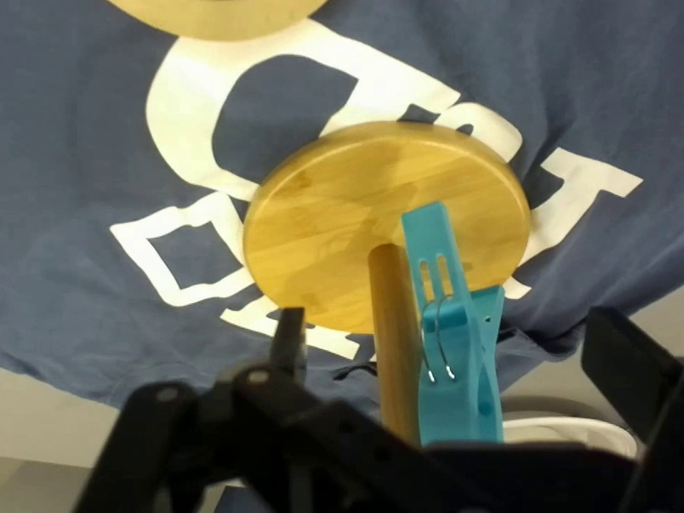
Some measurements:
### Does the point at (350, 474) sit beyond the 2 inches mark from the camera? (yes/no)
yes

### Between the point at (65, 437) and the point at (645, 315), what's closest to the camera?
the point at (645, 315)

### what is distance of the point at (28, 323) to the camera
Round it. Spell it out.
fourteen inches

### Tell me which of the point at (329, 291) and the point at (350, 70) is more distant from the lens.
the point at (329, 291)

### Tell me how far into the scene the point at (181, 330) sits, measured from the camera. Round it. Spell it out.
fifteen inches

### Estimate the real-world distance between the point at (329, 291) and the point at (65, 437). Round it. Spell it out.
fourteen inches

